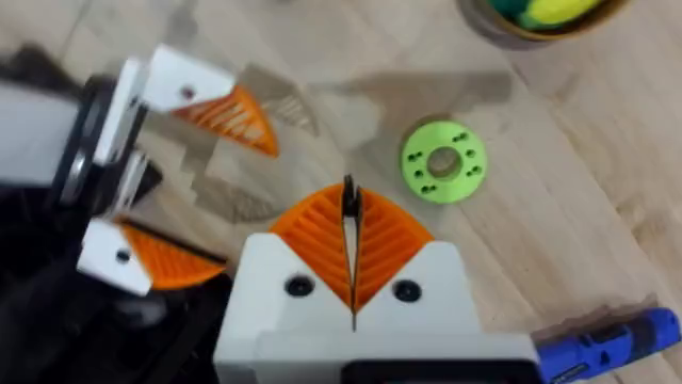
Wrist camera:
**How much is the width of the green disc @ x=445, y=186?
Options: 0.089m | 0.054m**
0.089m

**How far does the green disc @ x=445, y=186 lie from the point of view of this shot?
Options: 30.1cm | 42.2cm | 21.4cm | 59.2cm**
42.2cm

